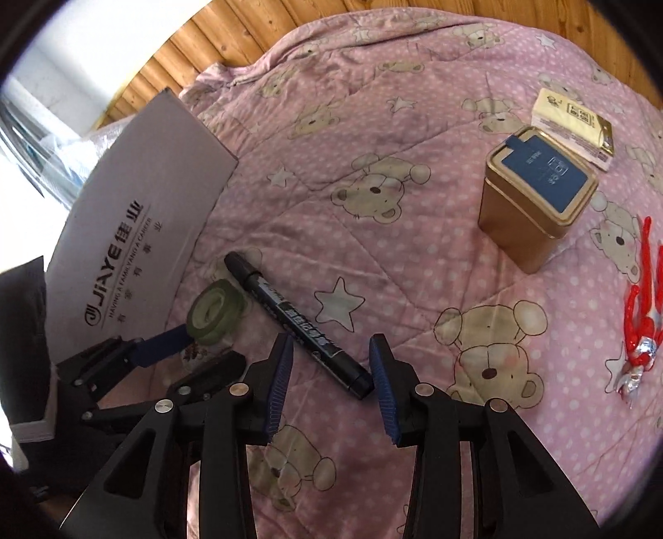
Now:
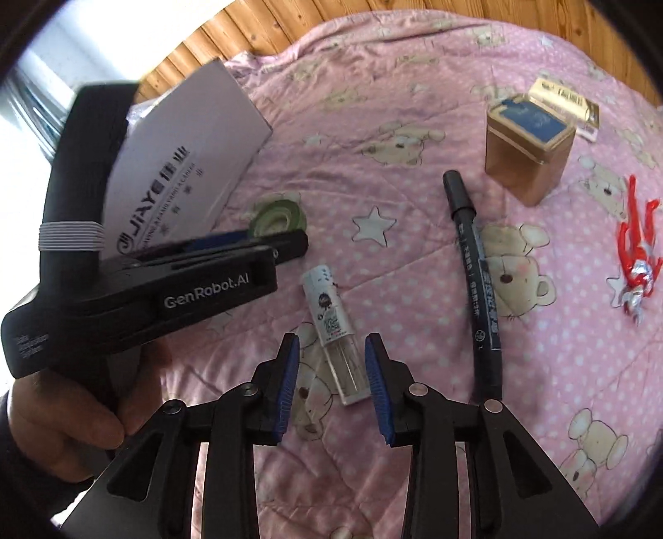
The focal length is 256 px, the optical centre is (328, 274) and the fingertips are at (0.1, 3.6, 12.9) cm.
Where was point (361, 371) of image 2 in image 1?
[327, 461]
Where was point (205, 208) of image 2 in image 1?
[167, 268]
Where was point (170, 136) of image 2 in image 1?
[123, 189]
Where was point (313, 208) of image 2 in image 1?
[274, 275]
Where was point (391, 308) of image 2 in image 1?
[356, 404]
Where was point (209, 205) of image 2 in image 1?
[172, 260]
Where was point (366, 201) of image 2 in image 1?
[331, 270]
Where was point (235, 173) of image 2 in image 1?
[198, 220]
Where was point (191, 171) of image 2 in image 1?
[148, 228]
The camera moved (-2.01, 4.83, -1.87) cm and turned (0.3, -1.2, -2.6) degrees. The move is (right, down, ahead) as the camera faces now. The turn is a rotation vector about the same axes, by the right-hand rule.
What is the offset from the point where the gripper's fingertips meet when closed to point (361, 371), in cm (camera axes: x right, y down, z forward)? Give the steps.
Same point in image 1: (327, 461)
Lens distortion: too large to triangulate
Depth ≈ 12.6 cm
Right of the camera ≈ 1.7 cm
Down from the camera ≈ 5.0 cm
Offset = (right, down, depth) − fingertips = (1.7, 5.0, 12.6) − (0.1, 3.6, 12.9) = (1.6, 1.4, -0.3) cm
Between the fingers? maybe
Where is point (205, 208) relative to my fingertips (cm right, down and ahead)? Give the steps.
Same point in image 1: (167, 268)
Lens distortion: too large to triangulate
Depth ≈ 21.8 cm
Right of the camera ≈ -11.6 cm
Down from the camera ≈ -6.3 cm
Offset = (right, down, depth) − fingertips = (-11.6, -6.3, 21.8) − (0.1, 3.6, 12.9) = (-11.7, -9.9, 8.9) cm
Between the fingers? no
